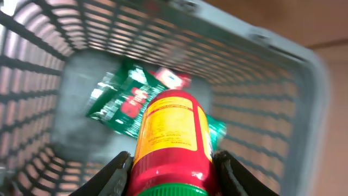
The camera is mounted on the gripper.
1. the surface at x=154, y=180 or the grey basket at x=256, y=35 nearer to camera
The surface at x=154, y=180 is closer.
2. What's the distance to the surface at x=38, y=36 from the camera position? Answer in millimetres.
That's 206 millimetres.
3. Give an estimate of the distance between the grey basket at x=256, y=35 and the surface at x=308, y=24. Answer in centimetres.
My estimate is 30.8 centimetres.
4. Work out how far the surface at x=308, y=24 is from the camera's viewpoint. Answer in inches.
Roughly 15.7 inches.
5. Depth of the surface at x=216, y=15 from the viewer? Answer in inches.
The surface at x=216, y=15 sits about 7.5 inches away.
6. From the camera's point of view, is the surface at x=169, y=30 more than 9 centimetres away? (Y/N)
Y
